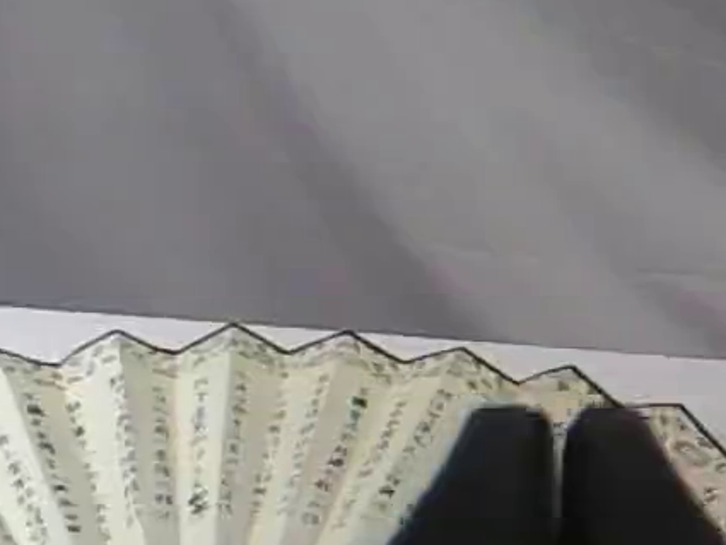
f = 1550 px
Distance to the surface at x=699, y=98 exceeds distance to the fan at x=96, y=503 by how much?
About 2.7 ft.
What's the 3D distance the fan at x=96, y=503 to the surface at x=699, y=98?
About 3.2 ft.
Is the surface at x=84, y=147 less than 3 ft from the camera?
No.
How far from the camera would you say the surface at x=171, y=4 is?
About 5.0 ft.
